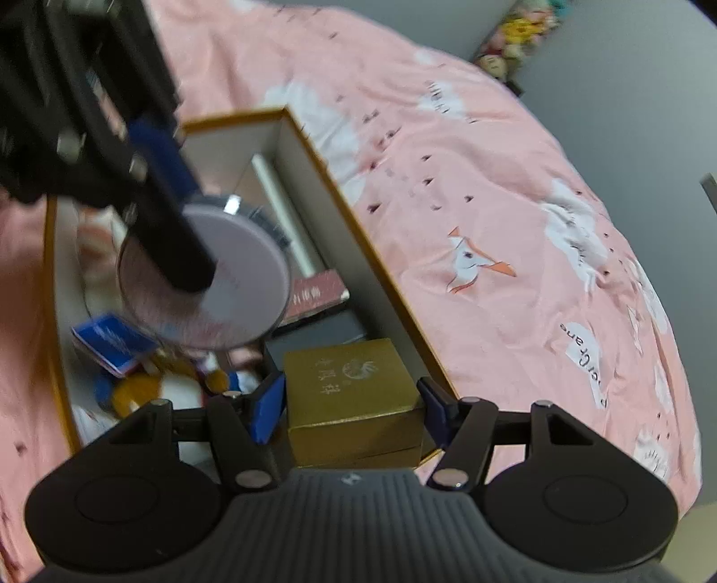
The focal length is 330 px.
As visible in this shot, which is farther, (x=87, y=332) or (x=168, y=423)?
(x=87, y=332)

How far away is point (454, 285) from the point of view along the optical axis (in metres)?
0.336

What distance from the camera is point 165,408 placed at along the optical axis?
0.080m

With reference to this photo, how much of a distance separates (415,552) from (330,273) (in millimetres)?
198

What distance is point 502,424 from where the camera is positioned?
0.269 feet

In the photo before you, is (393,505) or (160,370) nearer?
(393,505)

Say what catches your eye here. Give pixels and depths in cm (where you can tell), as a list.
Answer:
- soft toy (148, 390)
- blue card packet (112, 343): 16.3 cm
- gold box (354, 395): 11.9 cm

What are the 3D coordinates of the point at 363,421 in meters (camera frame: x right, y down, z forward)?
(0.006, 0.042, 0.110)

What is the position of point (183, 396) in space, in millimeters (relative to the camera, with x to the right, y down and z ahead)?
(-101, 61, 186)

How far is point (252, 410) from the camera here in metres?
0.096

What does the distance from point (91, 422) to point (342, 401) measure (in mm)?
138

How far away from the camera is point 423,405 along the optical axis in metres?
0.113

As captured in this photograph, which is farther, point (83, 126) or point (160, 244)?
point (160, 244)

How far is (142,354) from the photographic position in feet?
0.576

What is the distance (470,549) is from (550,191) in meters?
0.679

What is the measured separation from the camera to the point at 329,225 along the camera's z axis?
9.46 inches

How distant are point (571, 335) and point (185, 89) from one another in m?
0.635

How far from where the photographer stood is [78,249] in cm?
19.0
